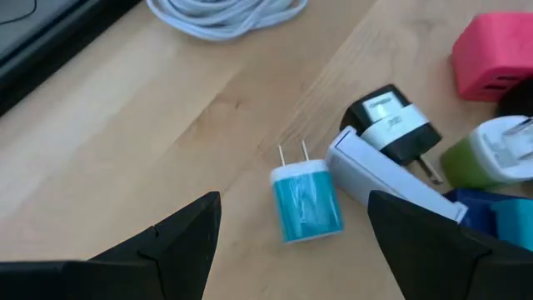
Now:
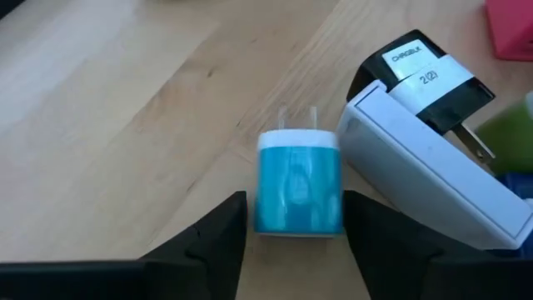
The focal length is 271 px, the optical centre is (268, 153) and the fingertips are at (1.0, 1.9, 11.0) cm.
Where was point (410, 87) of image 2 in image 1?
[381, 128]
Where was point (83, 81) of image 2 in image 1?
[136, 109]
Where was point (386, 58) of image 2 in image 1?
[365, 105]
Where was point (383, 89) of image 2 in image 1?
[354, 133]
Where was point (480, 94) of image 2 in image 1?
[432, 135]
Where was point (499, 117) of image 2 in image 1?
[456, 146]
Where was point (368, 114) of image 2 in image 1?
[344, 152]
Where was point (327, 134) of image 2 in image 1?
[319, 164]
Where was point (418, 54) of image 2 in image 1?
[389, 103]
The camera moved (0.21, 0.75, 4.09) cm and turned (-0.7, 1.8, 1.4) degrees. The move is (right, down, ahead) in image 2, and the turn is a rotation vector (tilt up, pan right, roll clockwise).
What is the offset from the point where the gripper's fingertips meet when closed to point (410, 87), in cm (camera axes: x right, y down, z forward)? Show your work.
In image 1: (381, 128)
Lens distortion: small
With the camera's turn undone = (381, 128) rotated by (0.7, -1.8, -1.4) degrees = (371, 122)
Shift in x = 371 - 410 = -39 px
Pixels from centre = 371 - 268 = 103 px
Depth = (focal length * move right - pixels from centre * move ahead) / shift = (271 * 0.21 - 103 * 4.09) / (-39) = (56.91 - 421.27) / (-39) = -364.36 / (-39) = 9.3 cm
Right of the camera = (x - centre x) * depth / focal length = (410 - 268) * 9.3 / 271 = 4.9 cm
Down from the camera = (y - centre y) * depth / focal length = (87 - 153) * 9.3 / 271 = -2.3 cm
From the fingertips = (right, down, depth) - fingertips = (4.9, -2.3, 9.3) - (1.0, 1.9, 11.0) = (3.9, -4.2, -1.7) cm
Between the fingers? no
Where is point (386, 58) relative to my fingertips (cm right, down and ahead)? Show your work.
In image 1: (365, 105)
Lens distortion: small
With the camera's turn undone = (365, 105) rotated by (0.7, -1.8, -1.4) degrees = (354, 100)
Shift in y = 100 - 58 = 42 px
Pixels from centre = 100 - 153 = -53 px
Depth = (focal length * move down - pixels from centre * move ahead) / shift = (271 * 0.75 - (-53) * 4.09) / 42 = (203.25 - (-216.77)) / 42 = 420.02 / 42 = 10.0 cm
Right of the camera = (x - centre x) * depth / focal length = (386 - 268) * 10.0 / 271 = 4.4 cm
Down from the camera = (y - centre y) * depth / focal length = (58 - 153) * 10.0 / 271 = -3.5 cm
From the fingertips = (right, down, depth) - fingertips = (4.4, -3.5, 10.0) - (1.0, 1.9, 11.0) = (3.4, -5.4, -1.0) cm
Between the fingers? no
